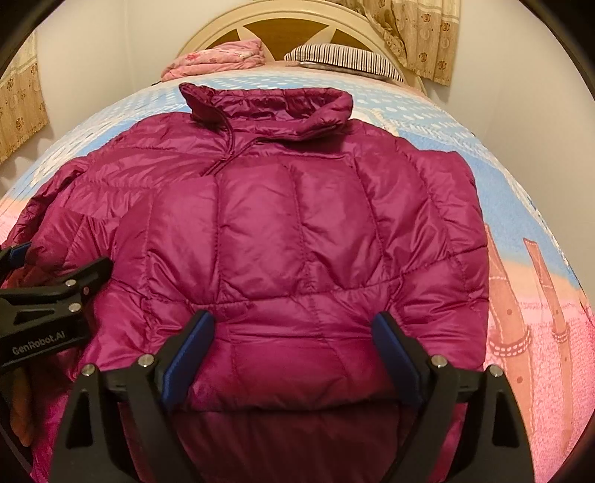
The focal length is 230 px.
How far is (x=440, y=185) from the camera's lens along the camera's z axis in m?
0.126

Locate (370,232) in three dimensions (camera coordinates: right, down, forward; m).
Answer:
(0.042, -0.012, 0.117)

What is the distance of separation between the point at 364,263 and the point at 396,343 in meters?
0.045

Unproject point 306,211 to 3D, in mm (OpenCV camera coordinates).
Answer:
(8, -22, 116)

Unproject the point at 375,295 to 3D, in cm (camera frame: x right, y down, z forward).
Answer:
(4.1, 2.0, 10.6)

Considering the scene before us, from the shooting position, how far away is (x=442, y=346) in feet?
0.282

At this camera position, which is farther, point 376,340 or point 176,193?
point 176,193

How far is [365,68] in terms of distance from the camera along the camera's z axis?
81.4 centimetres

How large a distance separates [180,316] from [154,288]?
0.020 meters

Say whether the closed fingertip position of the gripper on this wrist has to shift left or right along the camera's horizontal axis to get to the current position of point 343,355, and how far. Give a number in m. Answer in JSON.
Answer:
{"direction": "right", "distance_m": 0.022}

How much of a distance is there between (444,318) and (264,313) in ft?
0.293

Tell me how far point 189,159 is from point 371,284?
172mm

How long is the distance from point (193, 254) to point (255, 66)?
1279 mm

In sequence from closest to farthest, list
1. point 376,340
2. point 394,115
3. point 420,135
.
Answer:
point 376,340
point 420,135
point 394,115

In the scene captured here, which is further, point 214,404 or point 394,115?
point 394,115

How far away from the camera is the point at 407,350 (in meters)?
0.071

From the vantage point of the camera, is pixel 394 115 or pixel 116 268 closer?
pixel 116 268

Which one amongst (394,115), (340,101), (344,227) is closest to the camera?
(344,227)

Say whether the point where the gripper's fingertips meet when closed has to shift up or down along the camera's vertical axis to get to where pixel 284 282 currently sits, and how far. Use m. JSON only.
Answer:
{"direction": "up", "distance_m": 0.024}

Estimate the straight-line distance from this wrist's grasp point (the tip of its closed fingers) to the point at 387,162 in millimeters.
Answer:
116

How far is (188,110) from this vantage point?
0.335 m

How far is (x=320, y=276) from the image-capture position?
0.106m

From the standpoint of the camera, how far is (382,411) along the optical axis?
7.5 centimetres

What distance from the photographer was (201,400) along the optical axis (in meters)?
0.074

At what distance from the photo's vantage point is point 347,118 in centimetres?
17.3

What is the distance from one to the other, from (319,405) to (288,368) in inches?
0.81

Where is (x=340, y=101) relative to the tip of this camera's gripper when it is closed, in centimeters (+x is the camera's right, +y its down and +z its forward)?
(4.6, -18.0, 4.8)
